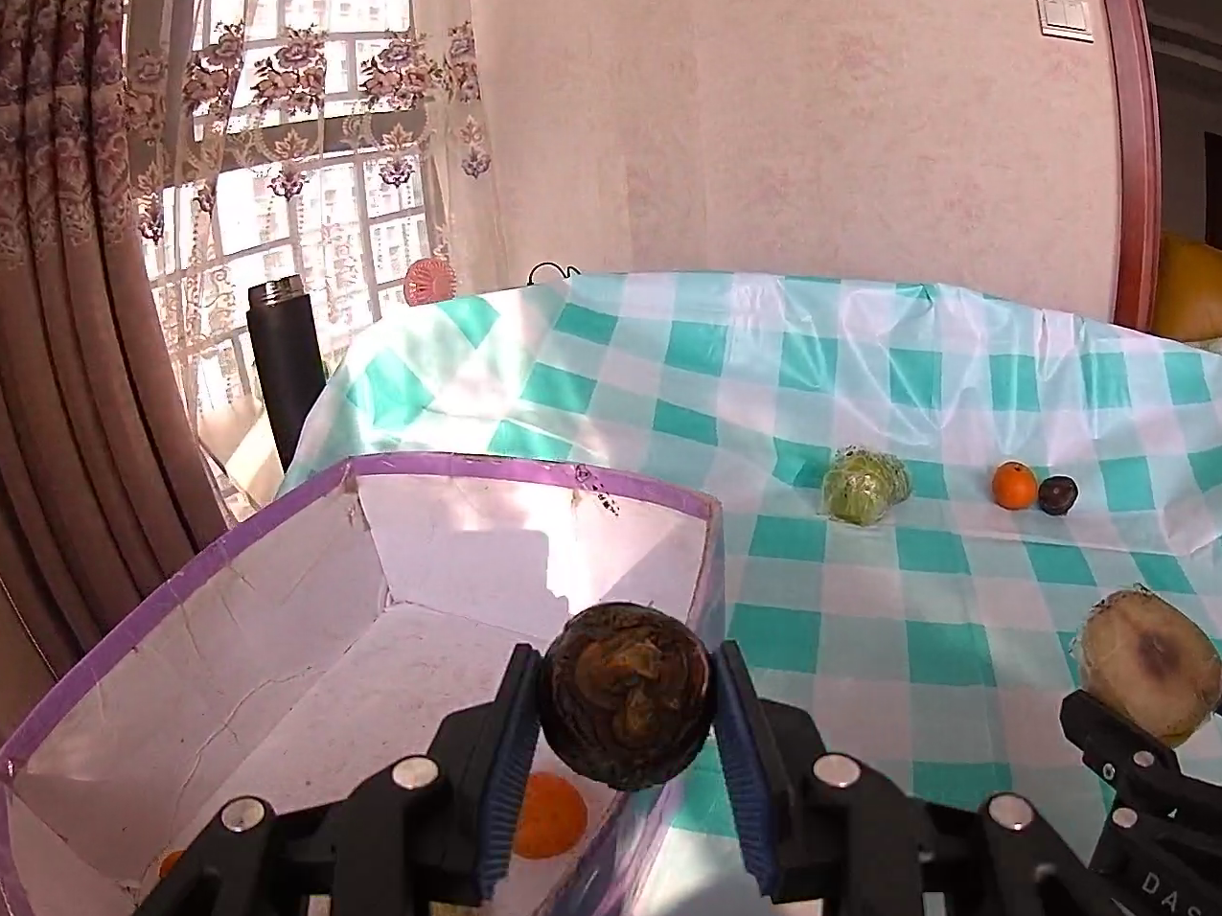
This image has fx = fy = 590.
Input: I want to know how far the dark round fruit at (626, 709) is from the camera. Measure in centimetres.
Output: about 10.5 cm
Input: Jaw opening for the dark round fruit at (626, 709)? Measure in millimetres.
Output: about 35 mm
